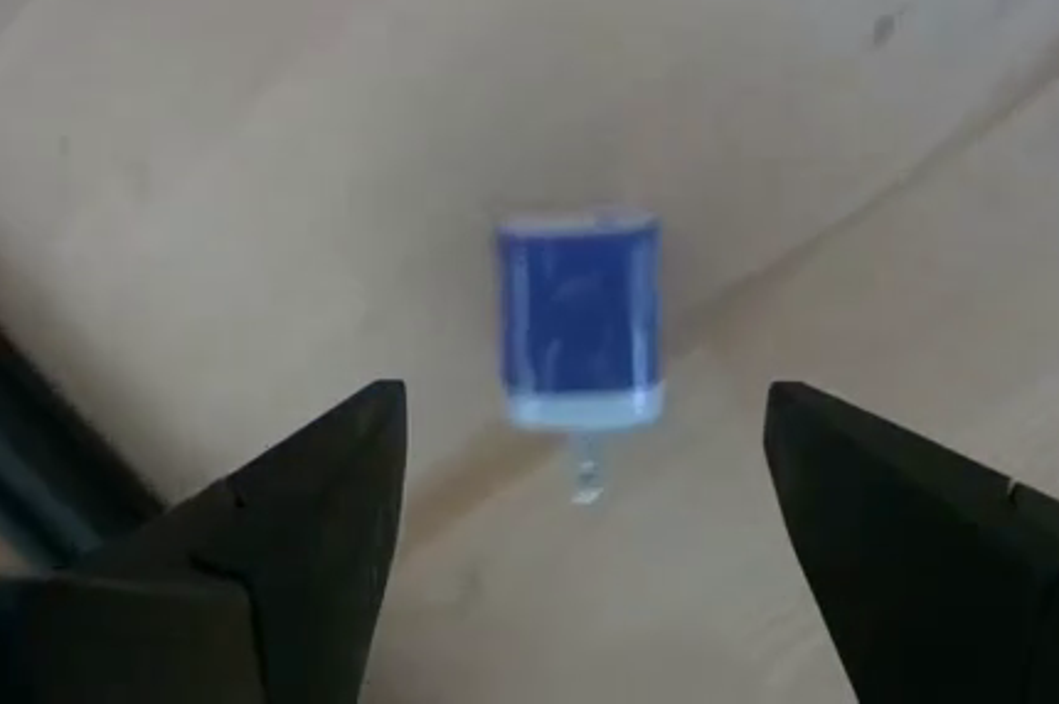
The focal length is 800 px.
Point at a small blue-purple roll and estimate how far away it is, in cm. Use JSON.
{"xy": [579, 259], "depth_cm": 13.1}
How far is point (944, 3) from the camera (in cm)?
14.0
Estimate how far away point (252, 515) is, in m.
0.068
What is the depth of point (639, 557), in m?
0.173
